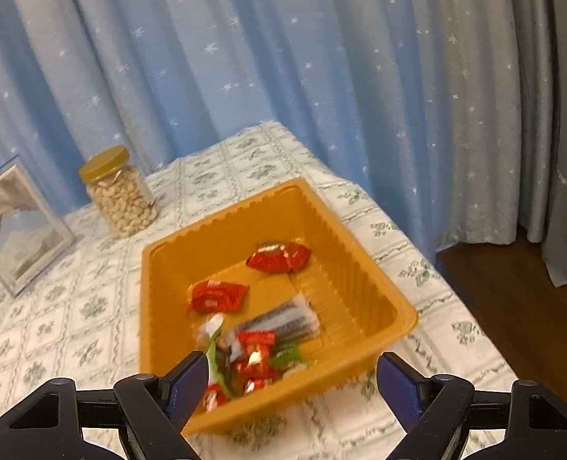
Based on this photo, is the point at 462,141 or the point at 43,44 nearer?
the point at 43,44

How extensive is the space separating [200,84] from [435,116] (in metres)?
0.698

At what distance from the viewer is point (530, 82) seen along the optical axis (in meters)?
0.956

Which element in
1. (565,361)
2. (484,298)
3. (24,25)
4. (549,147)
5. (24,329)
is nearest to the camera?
(24,329)

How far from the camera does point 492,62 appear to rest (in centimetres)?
95.1

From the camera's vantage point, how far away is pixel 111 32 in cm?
70.4

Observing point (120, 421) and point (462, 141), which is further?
point (462, 141)

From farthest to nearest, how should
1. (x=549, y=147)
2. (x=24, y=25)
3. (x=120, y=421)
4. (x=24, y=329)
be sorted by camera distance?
(x=549, y=147)
(x=24, y=25)
(x=24, y=329)
(x=120, y=421)

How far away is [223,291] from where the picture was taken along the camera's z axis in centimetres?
40.1

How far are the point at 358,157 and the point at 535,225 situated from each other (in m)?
0.750

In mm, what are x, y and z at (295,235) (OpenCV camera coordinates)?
(15, 6, 467)

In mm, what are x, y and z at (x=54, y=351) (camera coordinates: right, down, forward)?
(-319, 160, 439)

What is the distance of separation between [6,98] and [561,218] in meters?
1.657

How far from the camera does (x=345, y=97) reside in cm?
97.9

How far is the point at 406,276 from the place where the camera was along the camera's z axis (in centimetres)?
36.2

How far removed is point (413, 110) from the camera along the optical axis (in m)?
0.964

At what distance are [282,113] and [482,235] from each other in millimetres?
914

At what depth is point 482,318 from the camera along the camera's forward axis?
1116 millimetres

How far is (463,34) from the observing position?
939 mm

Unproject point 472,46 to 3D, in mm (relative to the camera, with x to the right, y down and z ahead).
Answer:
(555, -567, 949)

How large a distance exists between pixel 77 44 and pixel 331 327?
30.78 inches

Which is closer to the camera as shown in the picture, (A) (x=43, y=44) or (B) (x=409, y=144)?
(A) (x=43, y=44)

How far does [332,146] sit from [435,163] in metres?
0.384
